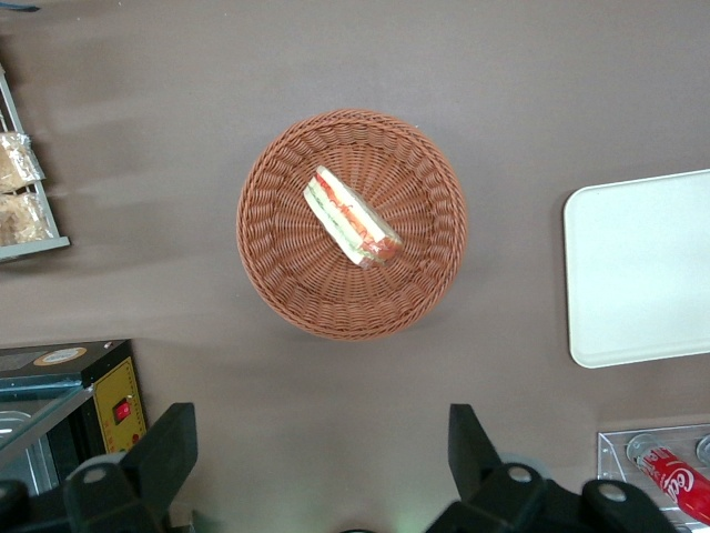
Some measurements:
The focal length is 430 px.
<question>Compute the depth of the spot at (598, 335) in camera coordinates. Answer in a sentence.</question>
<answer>The camera is separated from the spot at (598, 335) by 629 millimetres.</answer>
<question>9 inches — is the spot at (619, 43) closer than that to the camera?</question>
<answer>No</answer>
